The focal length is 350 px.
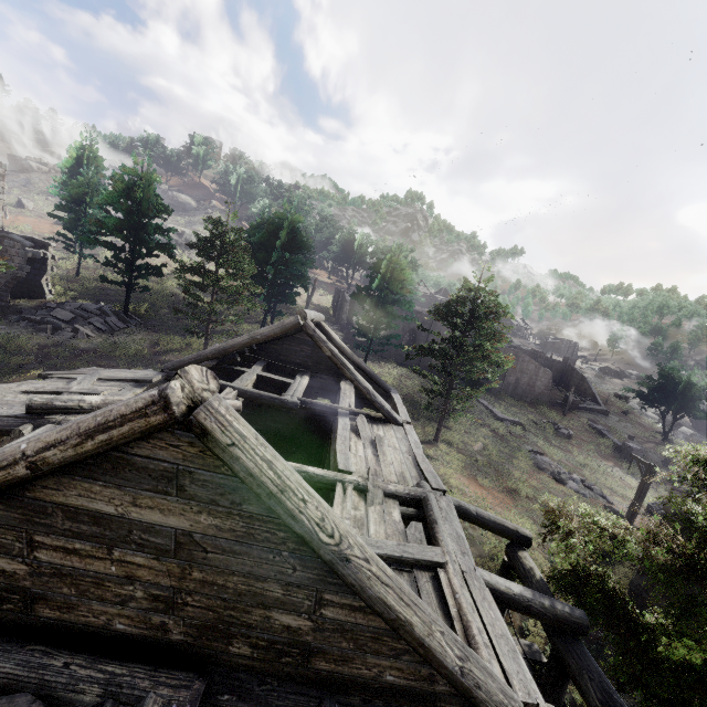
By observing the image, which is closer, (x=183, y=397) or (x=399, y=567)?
(x=183, y=397)

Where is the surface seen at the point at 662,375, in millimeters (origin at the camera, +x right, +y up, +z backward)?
(37258, -2599, -42656)

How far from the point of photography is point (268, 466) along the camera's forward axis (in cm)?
345

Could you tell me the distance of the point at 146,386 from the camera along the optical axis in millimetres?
10977

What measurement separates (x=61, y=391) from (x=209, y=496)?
28.4 feet

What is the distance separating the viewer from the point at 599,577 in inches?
318

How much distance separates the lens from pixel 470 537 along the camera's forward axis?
15000 millimetres

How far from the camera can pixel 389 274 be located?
29.2 metres

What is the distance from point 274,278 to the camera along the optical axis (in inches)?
1213

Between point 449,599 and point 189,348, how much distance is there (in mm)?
23121

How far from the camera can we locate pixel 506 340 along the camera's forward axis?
20.7 meters

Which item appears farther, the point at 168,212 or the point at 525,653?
the point at 168,212

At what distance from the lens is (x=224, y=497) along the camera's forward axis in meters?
3.49

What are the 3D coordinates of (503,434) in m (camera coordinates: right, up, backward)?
(12.55, -6.81, -29.64)

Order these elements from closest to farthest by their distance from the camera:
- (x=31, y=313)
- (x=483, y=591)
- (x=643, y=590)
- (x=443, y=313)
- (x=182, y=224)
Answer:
(x=483, y=591) → (x=643, y=590) → (x=443, y=313) → (x=31, y=313) → (x=182, y=224)

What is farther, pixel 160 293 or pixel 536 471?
pixel 160 293

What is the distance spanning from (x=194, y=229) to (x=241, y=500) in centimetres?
7830

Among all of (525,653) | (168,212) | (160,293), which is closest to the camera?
(525,653)

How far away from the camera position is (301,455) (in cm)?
1741

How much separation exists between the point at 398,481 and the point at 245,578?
604 cm

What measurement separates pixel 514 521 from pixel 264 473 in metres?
16.6

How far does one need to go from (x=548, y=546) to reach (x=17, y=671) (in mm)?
18595

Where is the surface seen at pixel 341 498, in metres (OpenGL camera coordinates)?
(-0.25, -3.16, -7.70)
